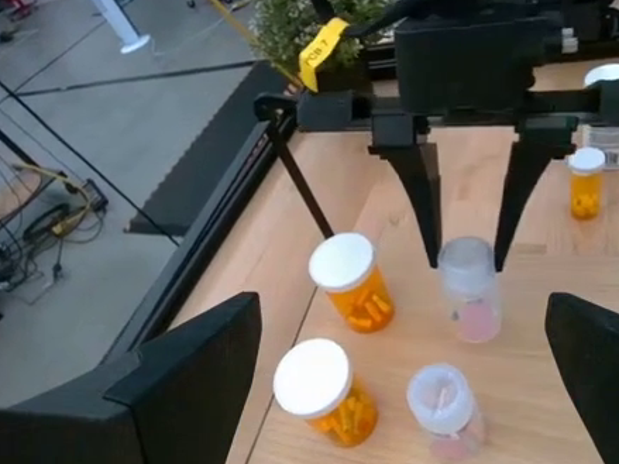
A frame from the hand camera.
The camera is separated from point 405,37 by 171 millimeters.
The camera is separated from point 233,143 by 2547 millimeters.
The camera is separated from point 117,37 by 4022 millimeters.
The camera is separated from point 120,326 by 1839 millimeters.
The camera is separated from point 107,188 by 2714 millimeters.
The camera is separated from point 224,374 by 89 millimeters.
